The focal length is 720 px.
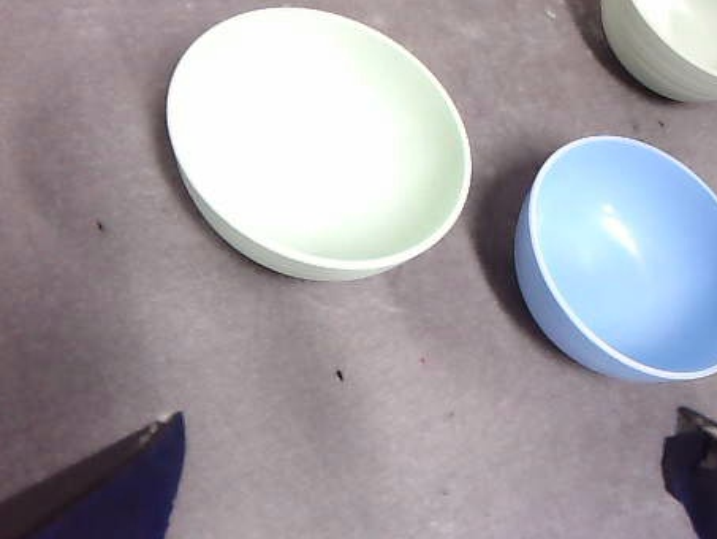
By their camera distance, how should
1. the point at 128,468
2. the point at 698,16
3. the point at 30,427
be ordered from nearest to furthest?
the point at 128,468 < the point at 30,427 < the point at 698,16

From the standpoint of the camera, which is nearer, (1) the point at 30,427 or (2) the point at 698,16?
(1) the point at 30,427

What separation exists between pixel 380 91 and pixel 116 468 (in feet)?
1.015

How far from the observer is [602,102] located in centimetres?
47.8

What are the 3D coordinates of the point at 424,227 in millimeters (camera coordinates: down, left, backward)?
(-19, -30, -328)

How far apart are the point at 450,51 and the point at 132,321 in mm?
259

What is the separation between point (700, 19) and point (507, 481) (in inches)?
15.08

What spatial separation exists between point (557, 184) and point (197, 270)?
0.189 m

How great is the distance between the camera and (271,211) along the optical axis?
359 millimetres

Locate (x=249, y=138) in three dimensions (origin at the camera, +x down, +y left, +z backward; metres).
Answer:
(-0.065, 0.054, -0.368)

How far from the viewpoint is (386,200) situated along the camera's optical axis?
1.207 ft

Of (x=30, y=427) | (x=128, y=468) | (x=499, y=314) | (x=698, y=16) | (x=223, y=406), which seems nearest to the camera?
(x=128, y=468)

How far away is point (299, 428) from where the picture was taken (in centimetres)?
31.9

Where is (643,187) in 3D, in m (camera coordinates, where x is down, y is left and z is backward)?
(-0.046, -0.161, -0.395)

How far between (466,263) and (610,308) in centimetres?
8.6

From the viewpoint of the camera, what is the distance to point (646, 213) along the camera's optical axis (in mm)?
401

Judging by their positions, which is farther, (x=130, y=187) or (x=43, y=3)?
(x=43, y=3)

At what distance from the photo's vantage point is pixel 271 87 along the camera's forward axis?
0.369m

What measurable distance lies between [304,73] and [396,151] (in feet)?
0.197

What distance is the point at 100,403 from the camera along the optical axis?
0.302 m

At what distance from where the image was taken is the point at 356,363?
13.43 inches

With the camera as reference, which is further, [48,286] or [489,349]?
[489,349]

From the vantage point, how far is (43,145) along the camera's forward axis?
1.132 feet
